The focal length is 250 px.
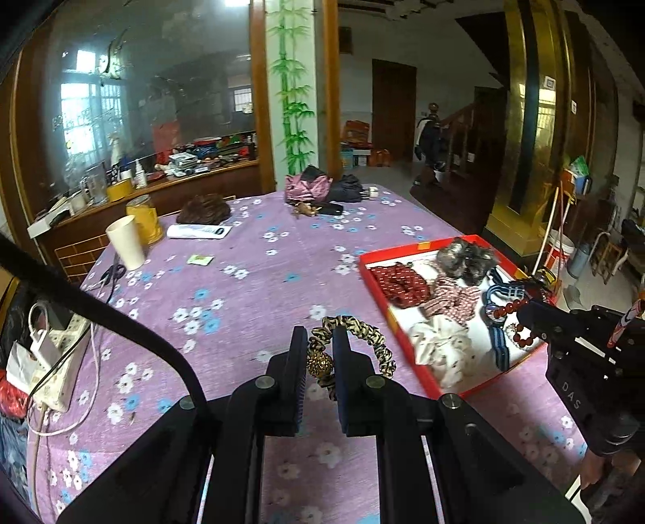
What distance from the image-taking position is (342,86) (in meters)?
3.43

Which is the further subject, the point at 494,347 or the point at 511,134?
the point at 511,134

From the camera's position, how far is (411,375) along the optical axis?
24.3 cm

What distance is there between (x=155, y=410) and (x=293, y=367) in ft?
0.79

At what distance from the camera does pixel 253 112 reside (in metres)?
0.70

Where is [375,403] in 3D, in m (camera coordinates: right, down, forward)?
(0.018, 0.044, 0.072)

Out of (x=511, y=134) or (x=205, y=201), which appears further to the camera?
(x=511, y=134)

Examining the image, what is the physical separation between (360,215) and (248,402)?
0.56 metres

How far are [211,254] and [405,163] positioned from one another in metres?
4.66

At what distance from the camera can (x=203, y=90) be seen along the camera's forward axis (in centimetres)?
66.7

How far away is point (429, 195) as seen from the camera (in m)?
2.68

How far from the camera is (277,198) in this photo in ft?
2.20

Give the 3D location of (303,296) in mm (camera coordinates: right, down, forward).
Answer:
(-25, 38, 360)

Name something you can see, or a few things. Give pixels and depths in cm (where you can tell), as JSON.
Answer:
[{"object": "remote", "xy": [200, 231], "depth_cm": 51.1}, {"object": "white cup", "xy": [126, 242], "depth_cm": 38.7}, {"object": "leopard-print scrunchie", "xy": [371, 337], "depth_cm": 14.0}, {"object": "yellow jar", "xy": [144, 219], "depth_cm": 46.3}, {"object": "red tray", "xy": [407, 335]}]

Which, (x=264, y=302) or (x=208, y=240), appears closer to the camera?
(x=264, y=302)

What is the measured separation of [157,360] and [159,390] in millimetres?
47

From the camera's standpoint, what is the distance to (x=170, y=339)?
11.25 inches

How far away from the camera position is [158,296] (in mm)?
356
